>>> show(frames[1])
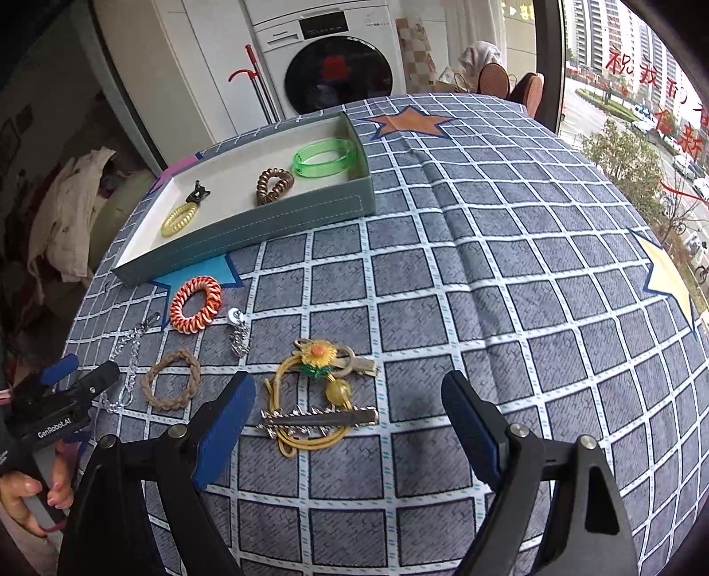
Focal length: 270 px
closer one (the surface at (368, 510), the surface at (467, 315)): the surface at (368, 510)
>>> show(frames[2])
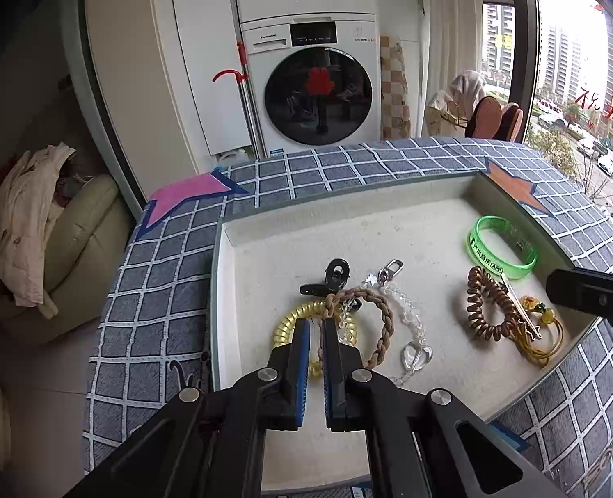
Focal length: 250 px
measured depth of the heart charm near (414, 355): 14.0 centimetres
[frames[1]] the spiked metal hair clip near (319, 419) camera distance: 12.6 centimetres
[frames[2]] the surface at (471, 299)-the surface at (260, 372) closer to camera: the surface at (260, 372)
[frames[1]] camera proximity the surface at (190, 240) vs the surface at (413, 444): the surface at (413, 444)
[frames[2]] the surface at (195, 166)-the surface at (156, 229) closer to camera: the surface at (156, 229)
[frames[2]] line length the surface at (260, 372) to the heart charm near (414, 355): 10.8 centimetres
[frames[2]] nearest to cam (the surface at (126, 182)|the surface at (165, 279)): the surface at (165, 279)
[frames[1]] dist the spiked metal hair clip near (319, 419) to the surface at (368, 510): 5.3 centimetres
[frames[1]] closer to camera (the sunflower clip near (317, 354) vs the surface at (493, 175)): the sunflower clip near (317, 354)
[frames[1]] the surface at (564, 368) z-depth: 11.6 centimetres
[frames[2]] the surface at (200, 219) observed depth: 28.6 centimetres
